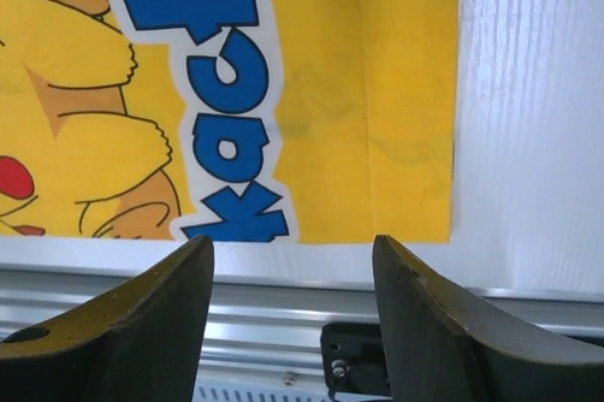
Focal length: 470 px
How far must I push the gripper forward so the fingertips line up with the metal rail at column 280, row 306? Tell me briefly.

6.8 centimetres forward.

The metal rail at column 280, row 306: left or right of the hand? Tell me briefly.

Left, that's it.

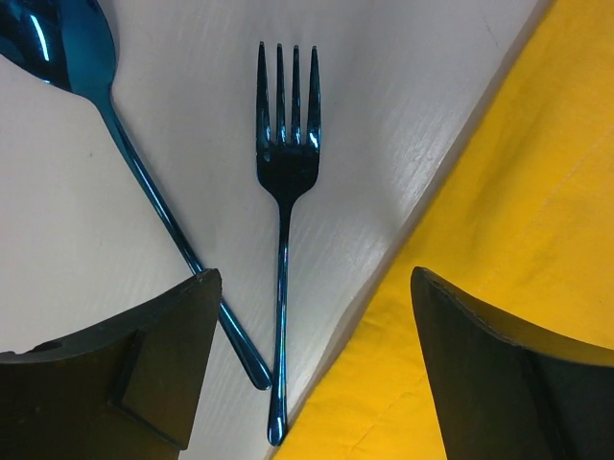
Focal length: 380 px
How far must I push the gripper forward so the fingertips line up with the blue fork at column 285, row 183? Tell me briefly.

2.5 centimetres forward.

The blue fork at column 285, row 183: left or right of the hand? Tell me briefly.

Left, that's it.

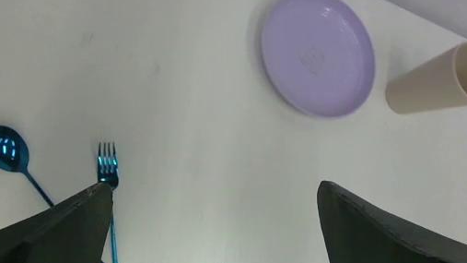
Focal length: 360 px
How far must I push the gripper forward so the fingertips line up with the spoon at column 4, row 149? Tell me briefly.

15.1 centimetres forward.

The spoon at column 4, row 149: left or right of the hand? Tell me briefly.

Left, that's it.

